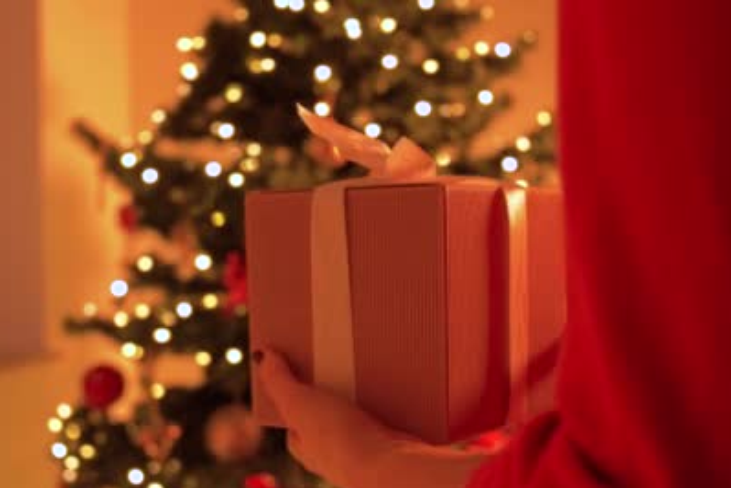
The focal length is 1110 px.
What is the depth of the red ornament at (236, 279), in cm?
168.4
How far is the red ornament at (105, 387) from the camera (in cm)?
182.7
